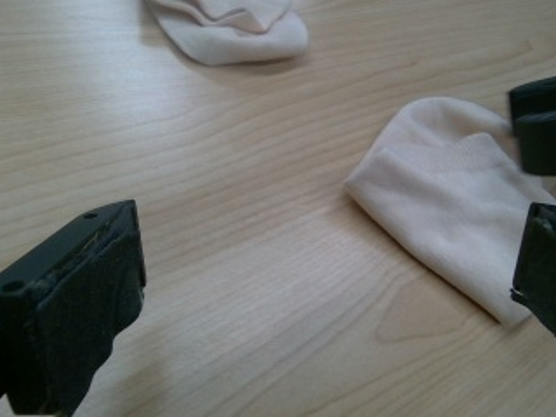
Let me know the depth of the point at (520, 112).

Approximately 6.8 in.

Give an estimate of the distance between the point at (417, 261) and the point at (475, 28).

Approximately 9.8 in.

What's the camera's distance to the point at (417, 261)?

Approximately 5.8 in.

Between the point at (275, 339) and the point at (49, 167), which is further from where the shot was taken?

The point at (49, 167).

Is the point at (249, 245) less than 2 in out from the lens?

No.

